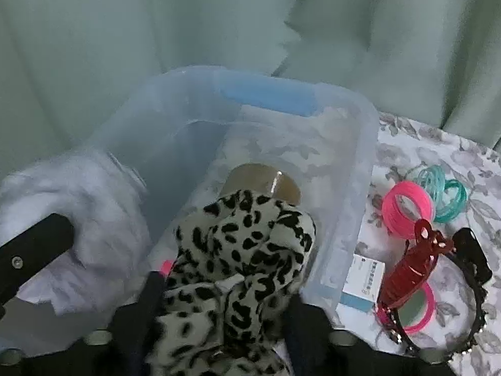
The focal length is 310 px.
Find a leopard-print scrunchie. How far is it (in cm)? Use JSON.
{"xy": [226, 255], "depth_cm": 11.2}
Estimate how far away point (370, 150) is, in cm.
19.0
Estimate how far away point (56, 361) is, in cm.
6.6
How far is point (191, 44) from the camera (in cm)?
41.0
